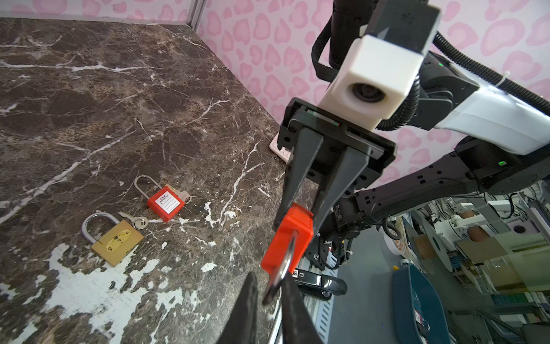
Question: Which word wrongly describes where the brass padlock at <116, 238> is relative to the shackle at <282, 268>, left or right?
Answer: Right

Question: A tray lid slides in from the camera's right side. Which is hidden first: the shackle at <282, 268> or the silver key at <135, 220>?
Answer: The shackle

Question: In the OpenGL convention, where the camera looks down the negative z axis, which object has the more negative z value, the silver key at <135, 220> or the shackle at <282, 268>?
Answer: The silver key

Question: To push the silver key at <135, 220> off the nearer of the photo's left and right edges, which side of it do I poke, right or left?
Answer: Right

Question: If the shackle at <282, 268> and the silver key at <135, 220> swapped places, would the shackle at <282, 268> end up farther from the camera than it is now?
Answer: Yes

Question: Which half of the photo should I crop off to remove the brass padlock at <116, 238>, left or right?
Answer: Left

